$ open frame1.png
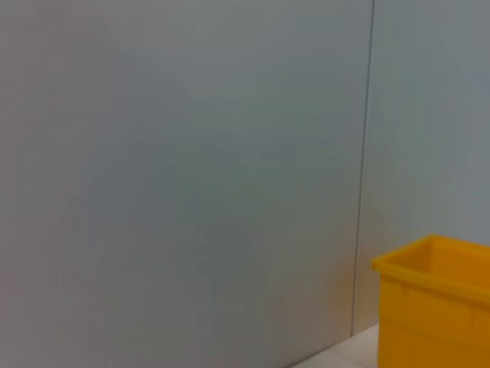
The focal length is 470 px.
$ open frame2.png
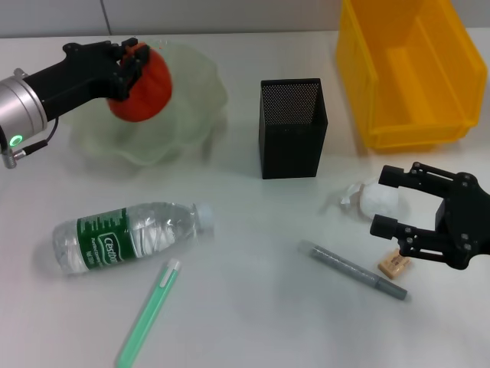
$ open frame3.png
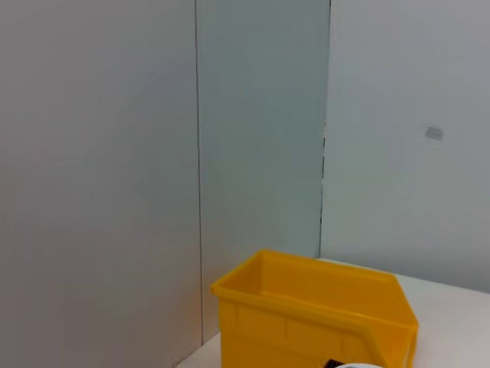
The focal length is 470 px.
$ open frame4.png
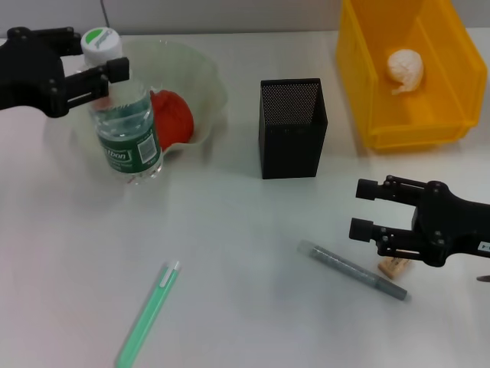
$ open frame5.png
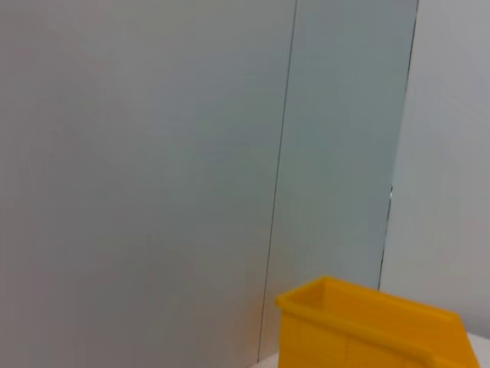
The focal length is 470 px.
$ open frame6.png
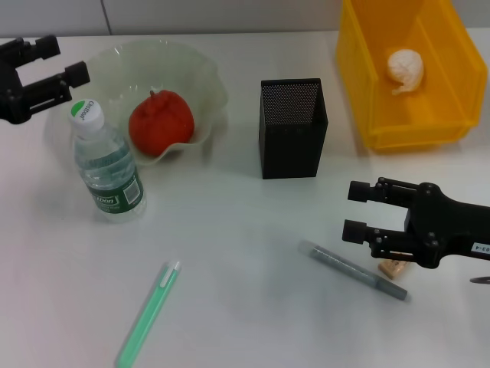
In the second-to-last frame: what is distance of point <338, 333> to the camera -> roughly 21.1in
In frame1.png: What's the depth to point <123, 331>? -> roughly 14.2in
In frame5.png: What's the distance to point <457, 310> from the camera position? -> roughly 36.0in
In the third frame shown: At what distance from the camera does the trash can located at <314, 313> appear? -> roughly 19.4in
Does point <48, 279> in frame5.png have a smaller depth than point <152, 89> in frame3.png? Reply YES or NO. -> YES
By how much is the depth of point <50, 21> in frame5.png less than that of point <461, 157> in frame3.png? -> 18.9in
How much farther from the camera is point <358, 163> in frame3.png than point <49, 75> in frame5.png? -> 21.4in
